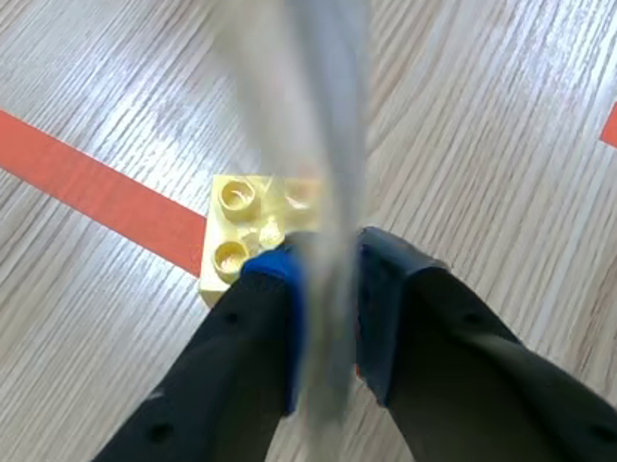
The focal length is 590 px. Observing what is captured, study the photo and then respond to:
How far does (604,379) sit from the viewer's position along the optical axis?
0.190 metres

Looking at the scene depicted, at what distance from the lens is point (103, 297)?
0.674 feet

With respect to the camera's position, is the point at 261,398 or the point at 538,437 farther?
the point at 261,398

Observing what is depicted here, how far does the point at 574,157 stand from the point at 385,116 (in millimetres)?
71

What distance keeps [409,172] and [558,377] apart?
0.145 meters

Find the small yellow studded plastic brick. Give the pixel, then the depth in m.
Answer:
(248, 221), 0.171 m

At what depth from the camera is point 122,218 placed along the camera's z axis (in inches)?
8.50

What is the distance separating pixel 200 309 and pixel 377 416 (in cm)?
6.9

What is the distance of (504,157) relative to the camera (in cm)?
22.0

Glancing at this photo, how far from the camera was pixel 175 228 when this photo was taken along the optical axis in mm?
214

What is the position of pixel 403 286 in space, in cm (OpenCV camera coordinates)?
(1.8, 1.1, 11.2)

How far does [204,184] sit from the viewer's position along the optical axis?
220 mm

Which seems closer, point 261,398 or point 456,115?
point 261,398

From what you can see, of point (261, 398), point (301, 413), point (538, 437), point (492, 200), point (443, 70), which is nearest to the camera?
point (538, 437)

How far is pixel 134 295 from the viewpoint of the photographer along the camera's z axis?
205 millimetres

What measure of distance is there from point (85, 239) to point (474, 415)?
0.544 feet

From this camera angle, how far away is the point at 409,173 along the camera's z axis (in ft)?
0.718

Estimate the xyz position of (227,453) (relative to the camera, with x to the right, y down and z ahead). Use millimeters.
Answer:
(-11, 29, 76)
